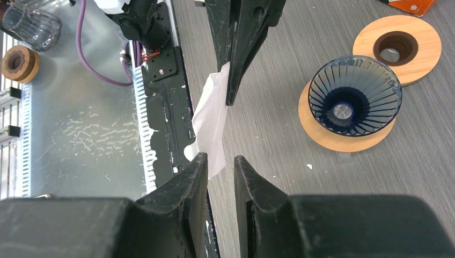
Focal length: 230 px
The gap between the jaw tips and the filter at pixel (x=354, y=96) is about 251 mm.
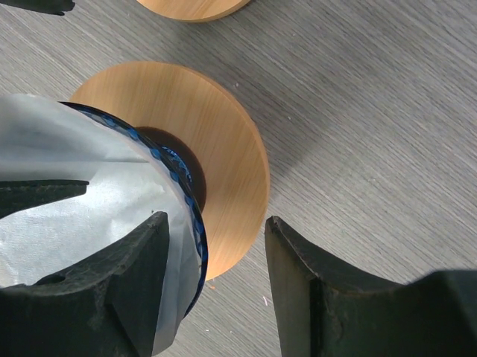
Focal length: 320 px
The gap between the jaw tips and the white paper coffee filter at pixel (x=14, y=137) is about 85 mm.
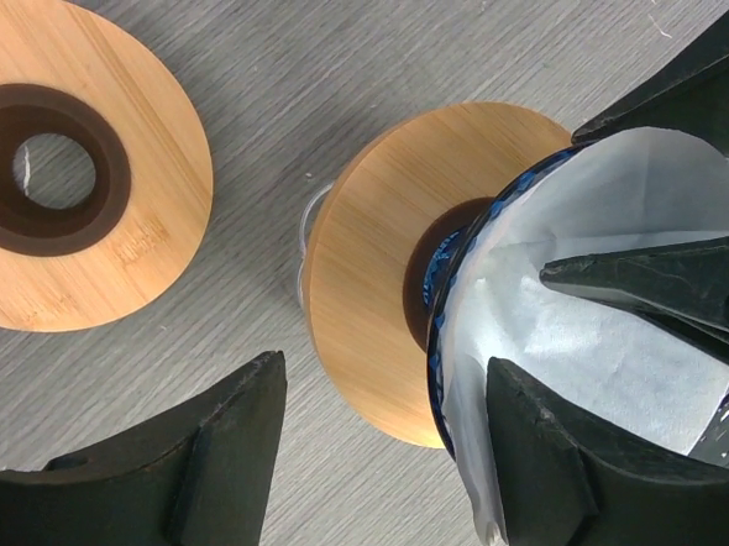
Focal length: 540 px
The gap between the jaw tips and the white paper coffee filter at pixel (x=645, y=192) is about 81 mm.
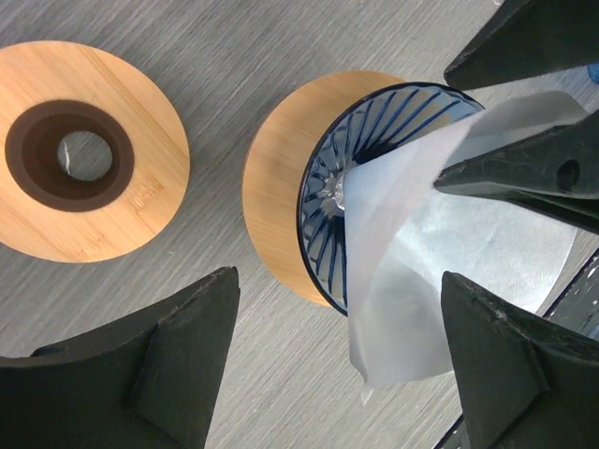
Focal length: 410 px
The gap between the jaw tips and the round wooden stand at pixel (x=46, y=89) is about 189 mm.
